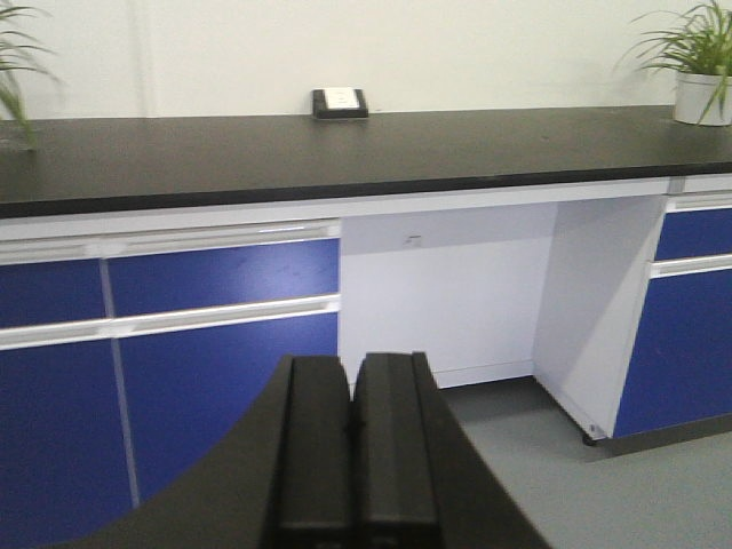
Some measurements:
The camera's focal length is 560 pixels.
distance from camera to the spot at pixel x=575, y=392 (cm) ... 145.0
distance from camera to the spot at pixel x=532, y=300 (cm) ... 157.0
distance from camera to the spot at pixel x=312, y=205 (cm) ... 90.8
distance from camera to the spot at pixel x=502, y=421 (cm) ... 152.0
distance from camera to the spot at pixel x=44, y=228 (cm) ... 81.1
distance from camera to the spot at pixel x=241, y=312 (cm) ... 95.8
